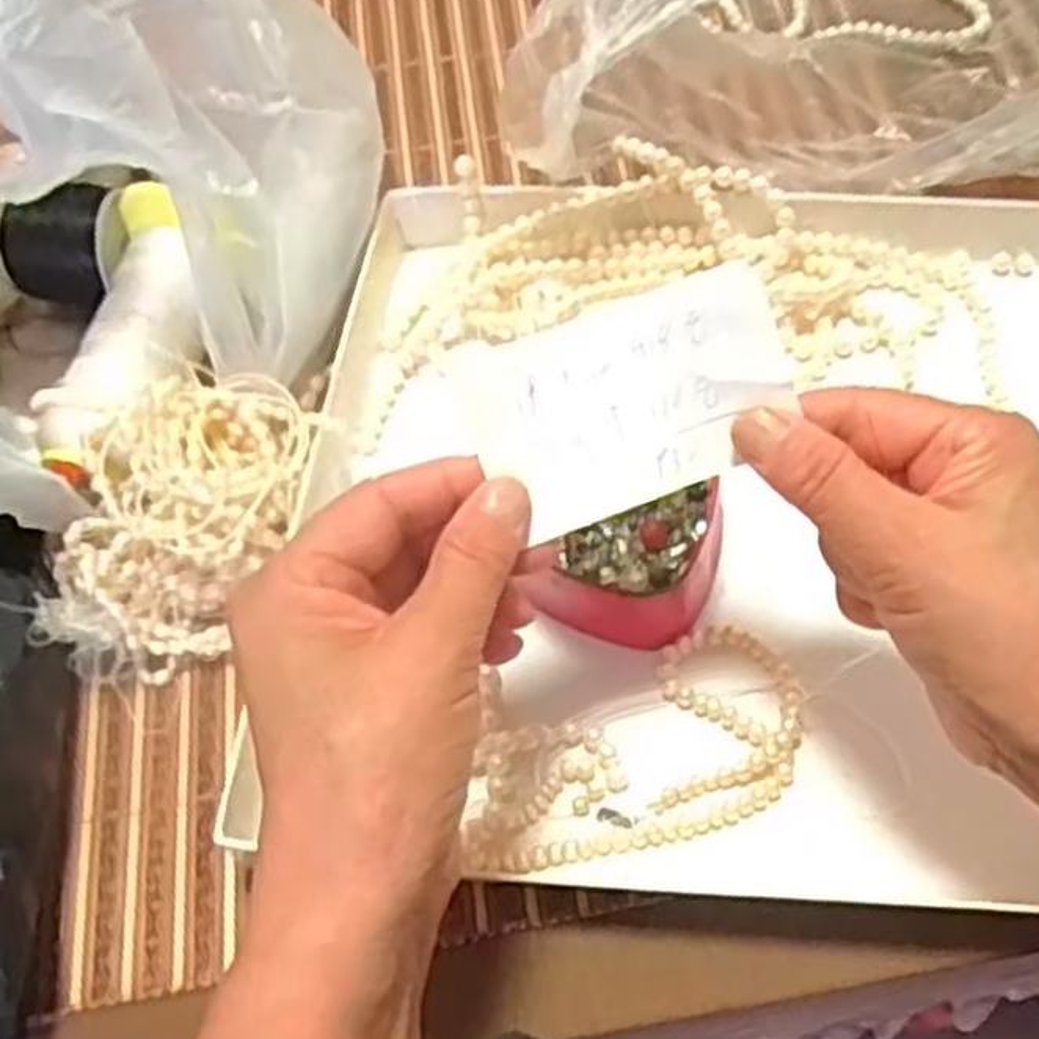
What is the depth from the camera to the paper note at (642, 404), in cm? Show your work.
Edge pixels: (472, 449), (783, 344)
Physical size parallel to the image plane ≈ 9.1 cm
Size in pixels = √((783 − 472)² + (449 − 344)²) = 328 px
Focal length ≈ 1110 px
Depth = focal length × physical size ÷ size in pixels = 1110 × 9.1 ÷ 328 = 30.8 cm
